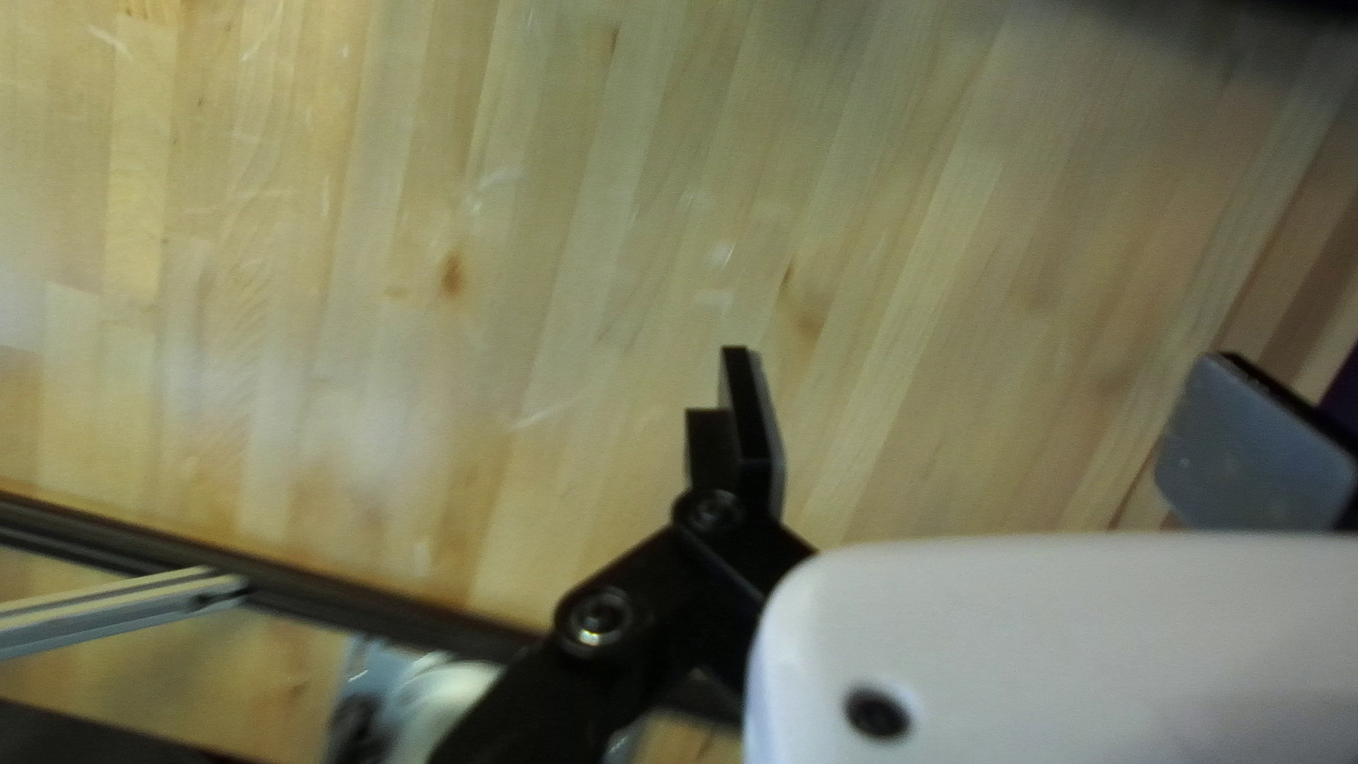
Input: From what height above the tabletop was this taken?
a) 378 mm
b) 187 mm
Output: a
